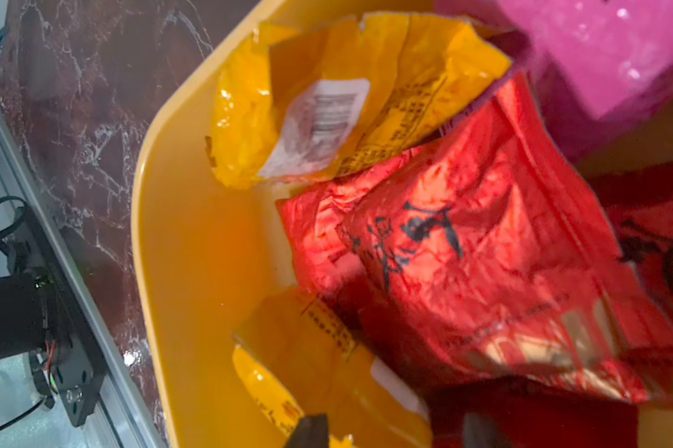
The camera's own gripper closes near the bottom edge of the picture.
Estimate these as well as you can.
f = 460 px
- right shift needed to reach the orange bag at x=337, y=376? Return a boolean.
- False
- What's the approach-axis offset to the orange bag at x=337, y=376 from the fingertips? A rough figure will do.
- 0.02m.
